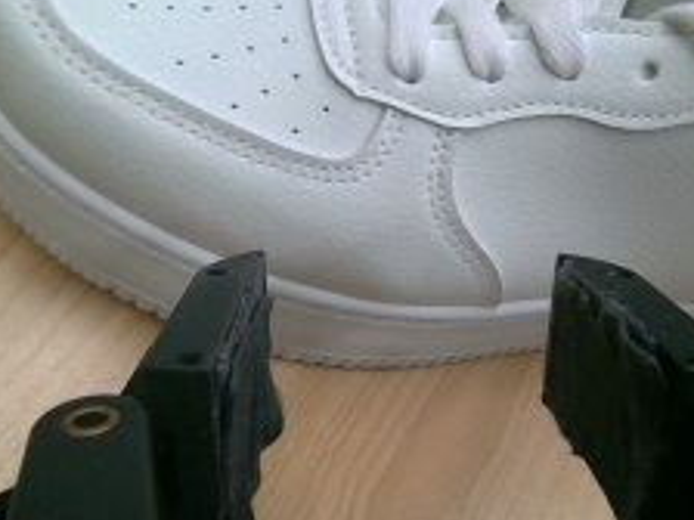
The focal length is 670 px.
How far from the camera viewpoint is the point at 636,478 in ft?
0.25

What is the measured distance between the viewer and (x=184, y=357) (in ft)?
0.25

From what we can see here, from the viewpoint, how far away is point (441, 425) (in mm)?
177

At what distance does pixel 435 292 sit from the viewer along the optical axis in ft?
0.51

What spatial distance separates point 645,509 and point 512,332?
0.10 m

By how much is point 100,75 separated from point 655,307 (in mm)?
106

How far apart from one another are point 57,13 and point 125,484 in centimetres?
10.2

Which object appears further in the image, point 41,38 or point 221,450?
point 41,38

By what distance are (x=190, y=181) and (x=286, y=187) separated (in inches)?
0.75

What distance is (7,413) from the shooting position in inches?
5.56

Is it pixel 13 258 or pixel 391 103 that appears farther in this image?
pixel 13 258

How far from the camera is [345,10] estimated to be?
0.14m

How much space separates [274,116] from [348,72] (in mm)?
18

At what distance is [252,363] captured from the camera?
93 millimetres

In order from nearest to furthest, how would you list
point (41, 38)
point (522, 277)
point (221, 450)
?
point (221, 450) → point (41, 38) → point (522, 277)

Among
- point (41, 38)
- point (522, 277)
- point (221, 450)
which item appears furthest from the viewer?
point (522, 277)

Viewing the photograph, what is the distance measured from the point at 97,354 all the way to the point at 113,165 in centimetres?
4.7

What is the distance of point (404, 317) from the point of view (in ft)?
0.52

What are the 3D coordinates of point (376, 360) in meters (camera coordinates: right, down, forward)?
(0.007, 0.026, 0.172)

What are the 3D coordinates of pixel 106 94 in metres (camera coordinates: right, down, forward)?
(-0.046, -0.032, 0.130)

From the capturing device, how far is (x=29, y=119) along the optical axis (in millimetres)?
133

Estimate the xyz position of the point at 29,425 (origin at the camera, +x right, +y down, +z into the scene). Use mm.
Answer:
(-68, 36, 141)

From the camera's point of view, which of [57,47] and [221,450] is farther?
[57,47]
